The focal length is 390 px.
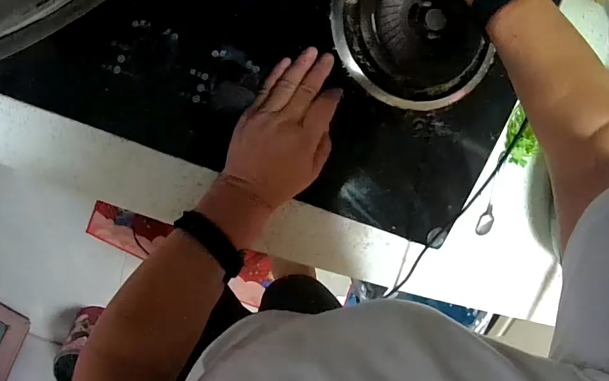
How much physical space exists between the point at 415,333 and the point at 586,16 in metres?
0.550

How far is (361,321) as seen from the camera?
0.260 m

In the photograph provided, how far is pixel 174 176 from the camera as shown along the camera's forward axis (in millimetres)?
404

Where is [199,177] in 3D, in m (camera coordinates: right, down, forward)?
(-0.112, -0.014, 0.408)

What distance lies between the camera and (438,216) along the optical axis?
1.620ft

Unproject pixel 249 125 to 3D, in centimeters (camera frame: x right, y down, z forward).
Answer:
(-5.2, -6.2, 36.8)

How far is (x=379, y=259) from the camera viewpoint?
0.505 m

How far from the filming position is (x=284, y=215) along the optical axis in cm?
45.7

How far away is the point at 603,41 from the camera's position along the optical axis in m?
0.464

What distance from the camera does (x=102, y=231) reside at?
1.161 meters

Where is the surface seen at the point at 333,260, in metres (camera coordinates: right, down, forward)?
(0.035, 0.087, 0.487)

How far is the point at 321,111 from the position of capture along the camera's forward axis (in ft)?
1.241

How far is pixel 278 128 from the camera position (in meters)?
0.358
